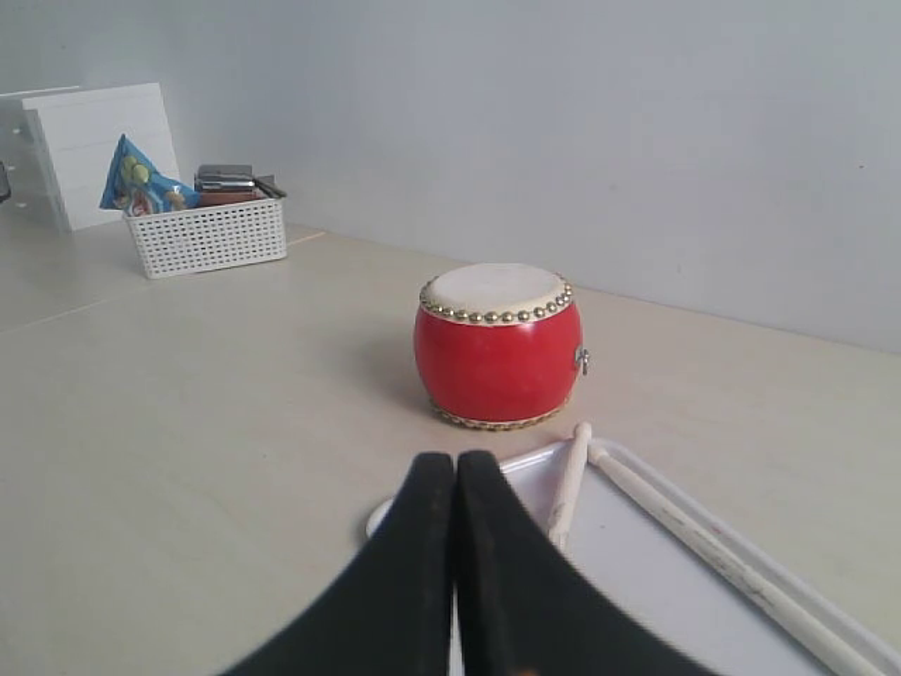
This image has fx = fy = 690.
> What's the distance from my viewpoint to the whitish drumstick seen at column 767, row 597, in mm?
Relative to the camera, the whitish drumstick seen at column 767, row 597 sits at a depth of 371 millimetres.
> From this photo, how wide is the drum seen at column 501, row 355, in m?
The physical width of the drum seen at column 501, row 355 comes out to 0.134 metres.
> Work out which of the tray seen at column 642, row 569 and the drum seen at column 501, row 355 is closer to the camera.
In this photo, of the tray seen at column 642, row 569 and the drum seen at column 501, row 355, the one closer to the camera is the tray.
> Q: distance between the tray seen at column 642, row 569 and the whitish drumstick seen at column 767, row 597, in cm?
The actual distance between the tray seen at column 642, row 569 and the whitish drumstick seen at column 767, row 597 is close to 6.5 centimetres.
